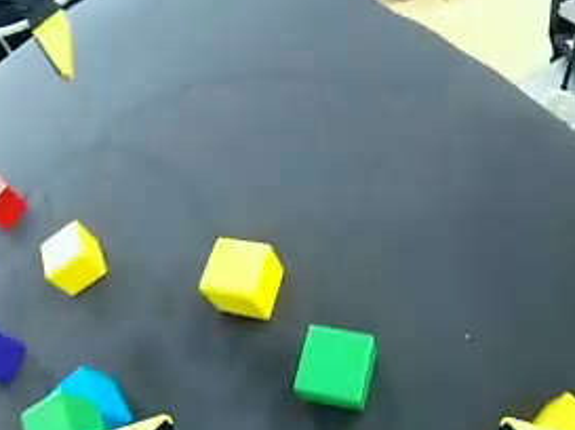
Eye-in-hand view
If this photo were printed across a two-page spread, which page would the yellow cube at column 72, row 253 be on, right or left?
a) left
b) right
a
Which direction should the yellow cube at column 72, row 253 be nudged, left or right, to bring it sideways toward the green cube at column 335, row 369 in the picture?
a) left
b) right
b
